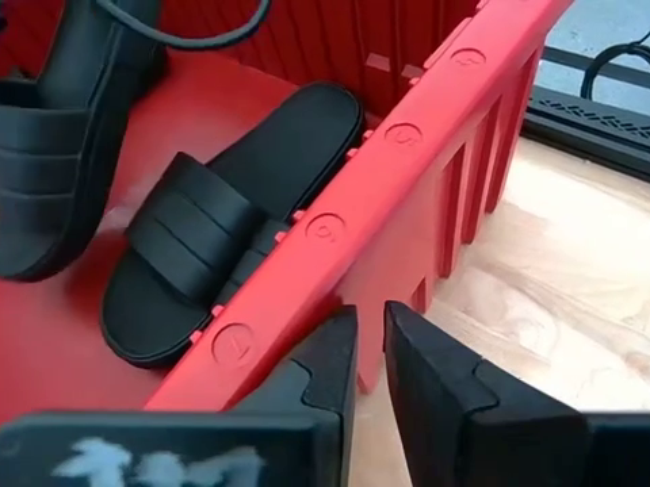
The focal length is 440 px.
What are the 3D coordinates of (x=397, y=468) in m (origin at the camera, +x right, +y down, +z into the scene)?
(0.041, 0.127, 0.244)

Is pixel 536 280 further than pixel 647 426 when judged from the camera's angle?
Yes

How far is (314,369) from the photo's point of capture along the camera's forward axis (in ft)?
0.224

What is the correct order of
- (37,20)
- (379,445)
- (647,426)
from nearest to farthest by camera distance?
(647,426) < (379,445) < (37,20)

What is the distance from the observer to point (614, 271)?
0.902 feet

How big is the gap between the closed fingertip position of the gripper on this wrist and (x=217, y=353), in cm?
3.8

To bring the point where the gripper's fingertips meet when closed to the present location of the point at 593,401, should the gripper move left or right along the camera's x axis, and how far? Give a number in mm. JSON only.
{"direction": "right", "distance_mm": 141}

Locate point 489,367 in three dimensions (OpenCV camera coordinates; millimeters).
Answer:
(26, 20, 70)

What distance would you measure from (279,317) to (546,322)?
23.3cm

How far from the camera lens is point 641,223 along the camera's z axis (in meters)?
0.286

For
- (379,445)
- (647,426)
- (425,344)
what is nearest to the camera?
(647,426)

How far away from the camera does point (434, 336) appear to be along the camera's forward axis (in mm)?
83

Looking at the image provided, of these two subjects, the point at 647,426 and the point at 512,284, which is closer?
the point at 647,426

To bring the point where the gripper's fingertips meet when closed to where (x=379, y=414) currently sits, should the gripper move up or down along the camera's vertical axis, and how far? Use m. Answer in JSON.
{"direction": "down", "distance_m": 0.083}

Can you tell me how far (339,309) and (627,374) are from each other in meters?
0.230

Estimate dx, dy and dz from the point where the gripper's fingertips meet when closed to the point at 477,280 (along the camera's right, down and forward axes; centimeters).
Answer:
(9.0, 0.6, 18.1)

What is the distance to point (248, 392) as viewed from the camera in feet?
0.291

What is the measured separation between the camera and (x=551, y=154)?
0.323 metres

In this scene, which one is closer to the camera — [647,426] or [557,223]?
[647,426]

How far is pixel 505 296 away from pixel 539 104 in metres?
0.151

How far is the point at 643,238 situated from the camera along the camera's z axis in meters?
0.281

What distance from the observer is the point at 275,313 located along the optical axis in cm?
9.1

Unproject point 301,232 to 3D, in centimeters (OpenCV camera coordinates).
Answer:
(-0.5, -0.3, 9.9)

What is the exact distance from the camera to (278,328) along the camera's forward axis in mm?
89

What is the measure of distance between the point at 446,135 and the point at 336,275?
44 millimetres

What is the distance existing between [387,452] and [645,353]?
0.159 m

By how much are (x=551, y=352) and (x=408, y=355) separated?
21.9cm
